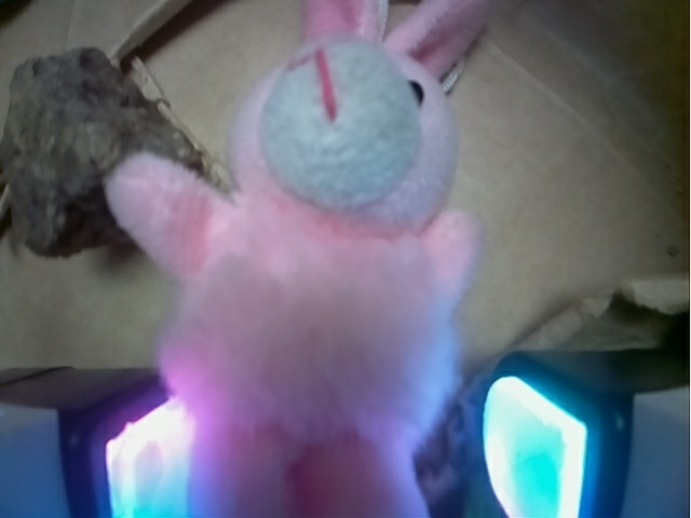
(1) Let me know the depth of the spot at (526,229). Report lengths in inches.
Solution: 2.9 inches
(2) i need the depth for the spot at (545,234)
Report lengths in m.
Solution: 0.073 meters
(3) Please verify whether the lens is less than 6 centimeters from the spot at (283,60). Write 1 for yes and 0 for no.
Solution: 0
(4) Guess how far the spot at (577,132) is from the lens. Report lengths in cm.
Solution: 7.4 centimeters
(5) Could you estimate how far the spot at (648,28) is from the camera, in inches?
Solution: 2.5 inches
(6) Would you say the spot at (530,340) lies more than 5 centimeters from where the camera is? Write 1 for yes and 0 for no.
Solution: 1
